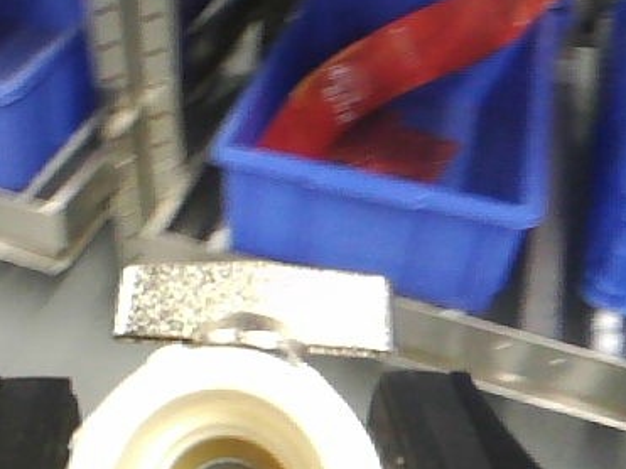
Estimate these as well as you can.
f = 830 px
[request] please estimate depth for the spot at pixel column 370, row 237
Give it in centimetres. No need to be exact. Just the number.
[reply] 105
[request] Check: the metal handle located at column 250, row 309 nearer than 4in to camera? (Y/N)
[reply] N
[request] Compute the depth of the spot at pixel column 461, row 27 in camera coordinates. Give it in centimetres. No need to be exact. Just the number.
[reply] 118
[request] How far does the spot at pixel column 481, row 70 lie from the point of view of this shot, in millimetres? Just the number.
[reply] 1315
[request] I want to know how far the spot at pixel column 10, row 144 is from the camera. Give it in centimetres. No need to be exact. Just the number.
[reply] 103
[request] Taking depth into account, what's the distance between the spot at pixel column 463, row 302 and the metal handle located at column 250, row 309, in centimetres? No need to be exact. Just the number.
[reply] 89
